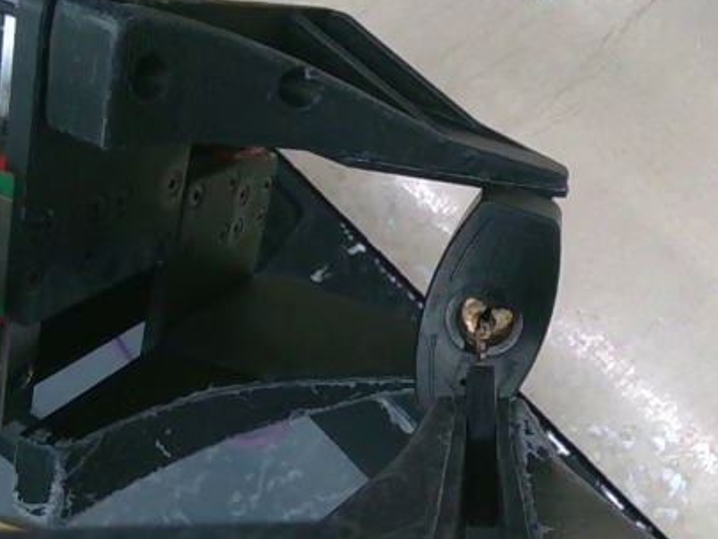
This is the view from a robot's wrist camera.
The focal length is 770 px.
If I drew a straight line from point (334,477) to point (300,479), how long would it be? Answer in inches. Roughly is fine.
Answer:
Estimated: 1 in.
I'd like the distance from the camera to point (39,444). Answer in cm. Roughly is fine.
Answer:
16 cm or so.
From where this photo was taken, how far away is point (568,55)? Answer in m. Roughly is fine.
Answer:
0.40 m.
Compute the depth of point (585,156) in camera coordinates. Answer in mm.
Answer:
Approximately 410 mm.
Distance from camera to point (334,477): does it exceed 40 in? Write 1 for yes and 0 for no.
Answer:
0
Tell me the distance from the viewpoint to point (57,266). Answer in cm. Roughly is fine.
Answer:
It's roughly 15 cm from the lens.
